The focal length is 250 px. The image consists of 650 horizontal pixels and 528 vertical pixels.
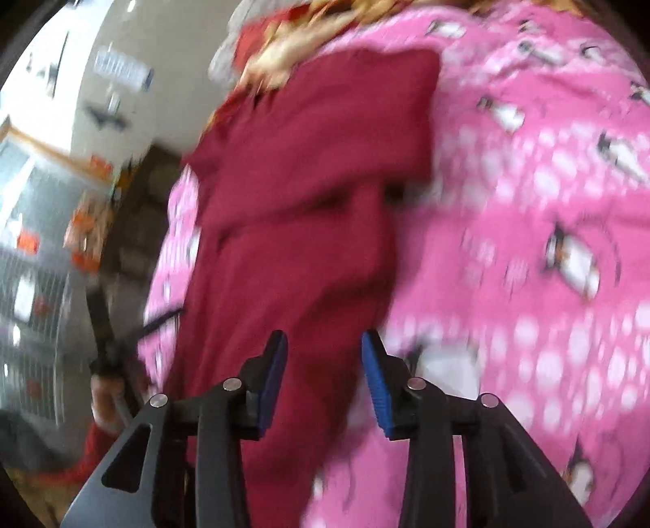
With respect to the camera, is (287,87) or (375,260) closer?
(375,260)

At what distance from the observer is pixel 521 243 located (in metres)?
0.109

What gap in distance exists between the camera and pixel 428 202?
0.470 ft

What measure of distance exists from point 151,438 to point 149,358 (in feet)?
1.523

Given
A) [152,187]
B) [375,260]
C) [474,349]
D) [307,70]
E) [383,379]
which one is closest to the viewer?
[383,379]

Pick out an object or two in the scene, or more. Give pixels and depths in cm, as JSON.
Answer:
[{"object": "garment", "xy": [293, 202], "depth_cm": 18.4}, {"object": "quilt", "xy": [528, 243], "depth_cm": 10.6}]

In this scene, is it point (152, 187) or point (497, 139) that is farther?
point (152, 187)

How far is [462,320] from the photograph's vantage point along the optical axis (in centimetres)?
11.5

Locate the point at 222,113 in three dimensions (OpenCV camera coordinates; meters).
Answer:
(-0.208, -0.322, 0.397)

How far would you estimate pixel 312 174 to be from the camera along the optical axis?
16.9cm

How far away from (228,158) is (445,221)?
0.930 ft

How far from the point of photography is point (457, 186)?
0.443ft

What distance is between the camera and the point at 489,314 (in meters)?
0.109

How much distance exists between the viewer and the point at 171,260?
42.9 centimetres

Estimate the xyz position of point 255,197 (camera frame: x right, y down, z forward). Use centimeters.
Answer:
(-7.0, -7.5, 23.5)

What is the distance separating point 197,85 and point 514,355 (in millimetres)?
1700

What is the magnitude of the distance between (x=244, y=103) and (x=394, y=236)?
341 millimetres

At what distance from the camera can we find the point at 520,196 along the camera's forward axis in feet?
0.378
